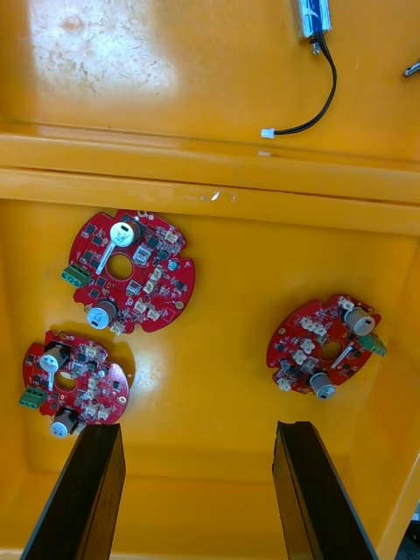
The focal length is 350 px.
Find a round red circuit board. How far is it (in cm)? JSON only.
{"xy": [94, 399], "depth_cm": 27.8}
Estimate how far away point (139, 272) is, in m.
0.243
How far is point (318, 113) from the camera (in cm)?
21.6
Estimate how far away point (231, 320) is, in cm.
26.8
